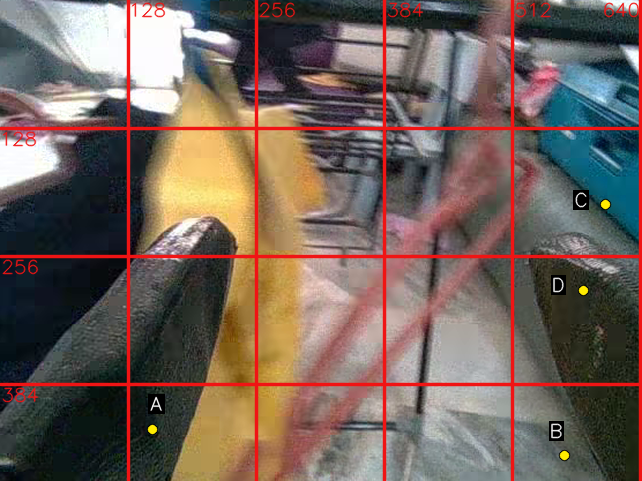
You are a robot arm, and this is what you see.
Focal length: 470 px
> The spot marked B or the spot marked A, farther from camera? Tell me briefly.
The spot marked B.
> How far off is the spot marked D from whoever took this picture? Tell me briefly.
Maybe 0.081 m.
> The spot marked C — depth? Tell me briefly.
0.850 m, roughly.
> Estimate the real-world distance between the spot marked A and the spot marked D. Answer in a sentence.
The distance is about 0.073 m.
